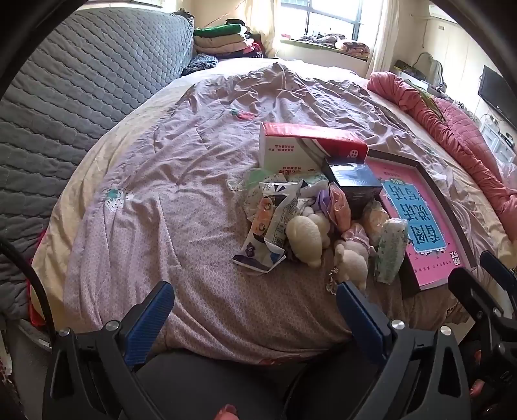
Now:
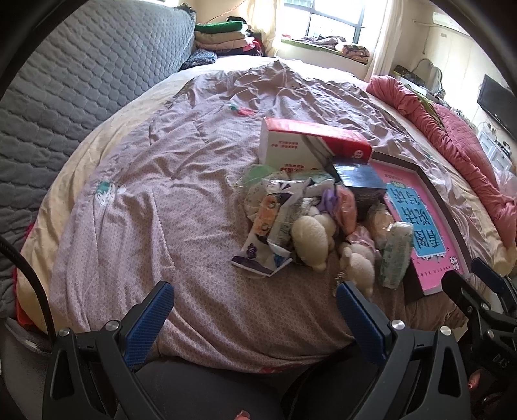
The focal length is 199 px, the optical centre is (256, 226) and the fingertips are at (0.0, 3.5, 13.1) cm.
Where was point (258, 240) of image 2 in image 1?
[256, 240]
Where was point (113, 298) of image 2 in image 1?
[124, 296]
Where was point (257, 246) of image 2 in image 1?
[255, 245]
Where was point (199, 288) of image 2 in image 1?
[203, 285]
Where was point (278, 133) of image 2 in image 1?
[275, 137]
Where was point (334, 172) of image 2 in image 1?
[330, 172]
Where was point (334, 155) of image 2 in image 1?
[330, 156]
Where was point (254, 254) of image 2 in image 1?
[253, 253]
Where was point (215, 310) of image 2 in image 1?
[218, 305]
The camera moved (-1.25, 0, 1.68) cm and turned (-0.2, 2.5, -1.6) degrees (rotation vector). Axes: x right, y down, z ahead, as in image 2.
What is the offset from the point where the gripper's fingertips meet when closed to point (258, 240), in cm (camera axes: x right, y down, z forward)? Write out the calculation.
In image 1: (256, 240)
Lens distortion: small
Corrected for the turn = (256, 240) rotated by (0.2, -2.5, 1.6) degrees = (247, 239)
Disparity in x = 247 - 258 = -11 px
Pixels from centre = 247 - 256 = -9 px
Depth = (focal length * move right - pixels from centre * move ahead) / disparity = (199 * (-1.25) - (-9) * 1.68) / (-11) = (-248.75 - (-15.12)) / (-11) = -233.63 / (-11) = 21.2 cm
Right of the camera = (x - centre x) * depth / focal length = (258 - 256) * 21.2 / 199 = 0.2 cm
Down from the camera = (y - centre y) * depth / focal length = (240 - 226) * 21.2 / 199 = 1.5 cm
Offset = (right, down, depth) - fingertips = (0.2, 1.5, 21.2) - (0.0, 3.5, 13.1) = (0.2, -2.0, 8.1) cm
Between the fingers? no
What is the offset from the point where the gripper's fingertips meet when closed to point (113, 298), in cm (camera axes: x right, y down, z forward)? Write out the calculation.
In image 1: (124, 296)
Lens distortion: too large to triangulate
Estimated depth ~ 16.8 cm
Right of the camera ~ -15.9 cm
Down from the camera ~ 8.0 cm
Offset = (right, down, depth) - fingertips = (-15.9, 8.0, 16.8) - (0.0, 3.5, 13.1) = (-15.9, 4.5, 3.7) cm
Between the fingers? no
